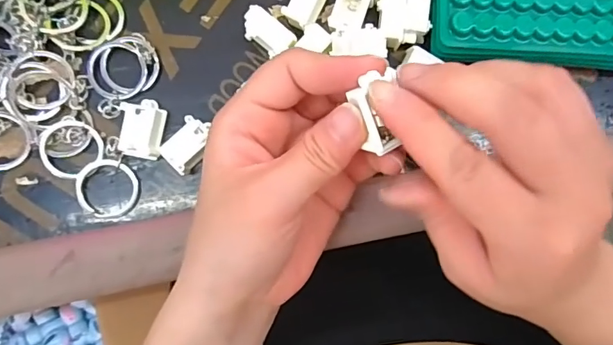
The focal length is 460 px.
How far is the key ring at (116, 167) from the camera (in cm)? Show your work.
Opposite edges: (75, 189), (141, 189)
Real span: about 3.4 cm
Span in the image = 141 - 75 = 66 px
Distance = focal length * real span / span in the image = 460 * 3.4 / 66 = 23.7 cm
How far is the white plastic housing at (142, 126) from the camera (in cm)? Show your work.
Opposite edges: (144, 99), (144, 159)
Real span: about 3.1 cm
Span in the image = 159 - 99 = 60 px
Distance = focal length * real span / span in the image = 460 * 3.1 / 60 = 23.8 cm
